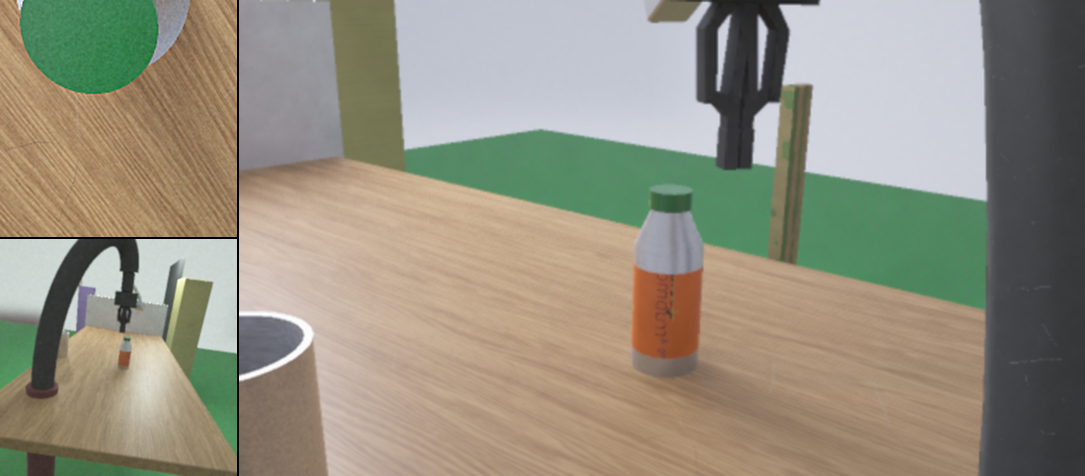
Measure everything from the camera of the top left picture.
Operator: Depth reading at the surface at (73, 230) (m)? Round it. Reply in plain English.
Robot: The depth is 0.30 m.
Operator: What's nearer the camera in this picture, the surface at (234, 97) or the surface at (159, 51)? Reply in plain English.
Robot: The surface at (159, 51) is nearer the lens.
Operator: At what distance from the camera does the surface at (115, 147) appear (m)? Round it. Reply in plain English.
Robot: Depth: 0.28 m.
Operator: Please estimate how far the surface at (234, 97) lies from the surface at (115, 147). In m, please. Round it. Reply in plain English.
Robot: Roughly 0.07 m in a straight line.
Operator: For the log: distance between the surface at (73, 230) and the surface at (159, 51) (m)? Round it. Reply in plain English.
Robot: It comes to 0.17 m.
